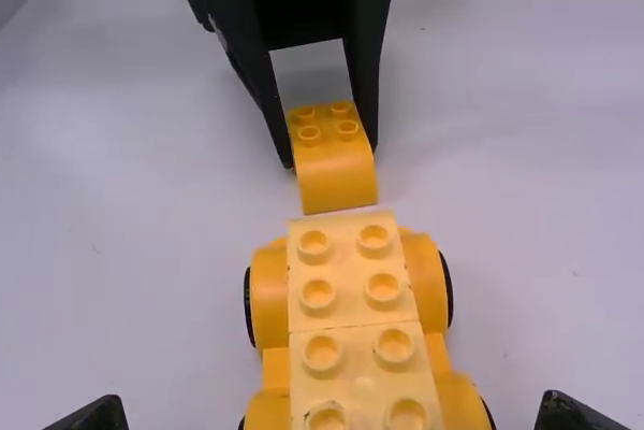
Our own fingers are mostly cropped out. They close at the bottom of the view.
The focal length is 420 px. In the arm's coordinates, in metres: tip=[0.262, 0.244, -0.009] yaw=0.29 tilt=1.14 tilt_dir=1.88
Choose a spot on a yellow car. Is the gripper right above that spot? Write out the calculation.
Yellow car: pixel (350, 262)
Going straight down, the gripper lands at: (332, 417)
Error right in the picture ≈ 0.006 m
Error up in the picture ≈ 0.038 m
Picture right, in the arm's axes = (cos(yaw), sin(yaw)) = (cos(0.29), sin(0.29)) = (0.958, 0.286)
Picture up, in the arm's axes = (-sin(yaw), cos(yaw)) = (-0.286, 0.958)
Move = error right × picture right + error up × picture up = 0.006 × (0.958, 0.286) + 0.038 × (-0.286, 0.958) = (-0.005, 0.038) m
Goal = tip + move = (0.262, 0.244) + (-0.005, 0.038) = (0.257, 0.282) m
Length of the move = √((-0.005)² + 0.038²) = 0.038 m
Lined up (within 0.02 m)? 0.038 ≥ 0.02, so no
